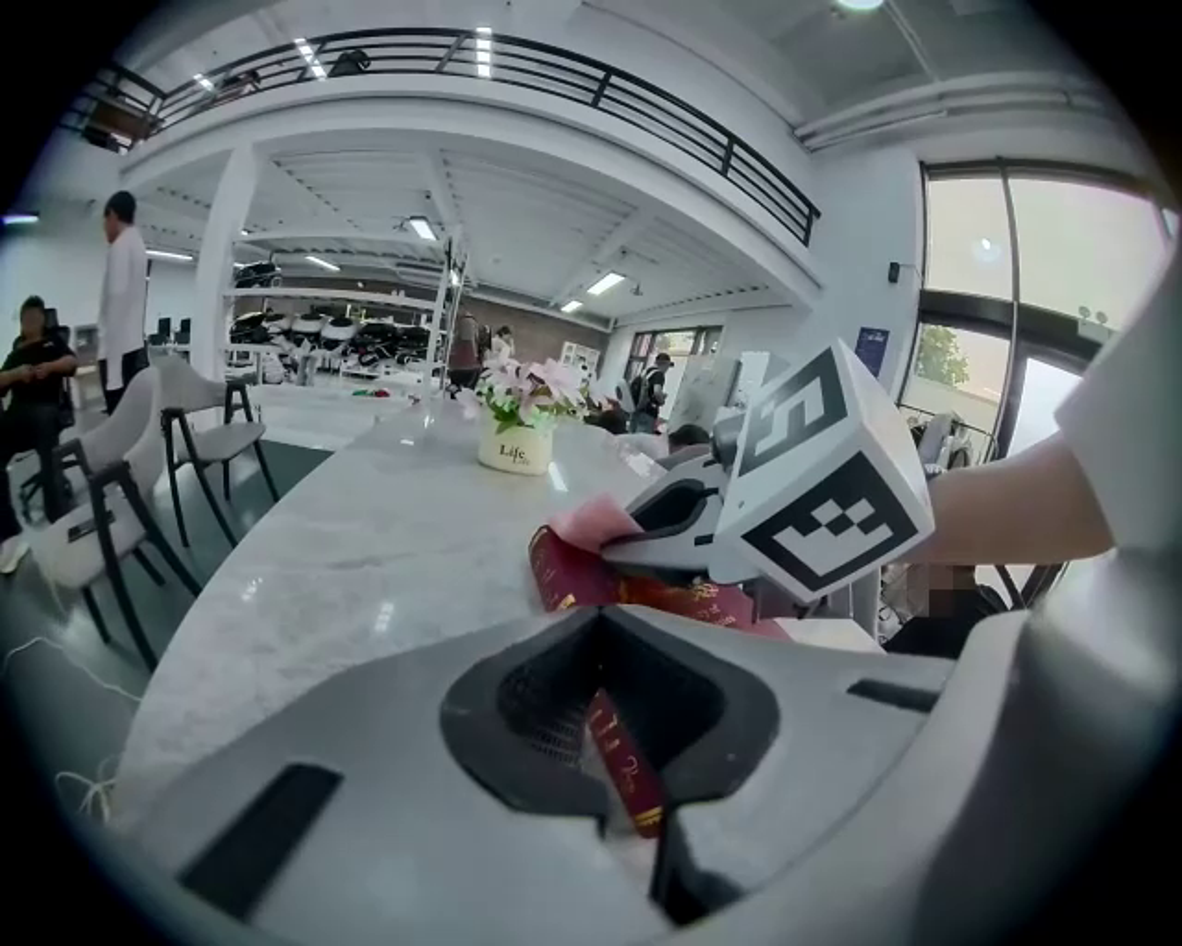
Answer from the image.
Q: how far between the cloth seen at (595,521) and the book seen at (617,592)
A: 53 mm
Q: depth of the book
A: 189 mm
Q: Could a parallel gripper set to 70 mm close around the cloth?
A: yes
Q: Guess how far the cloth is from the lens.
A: 197 mm
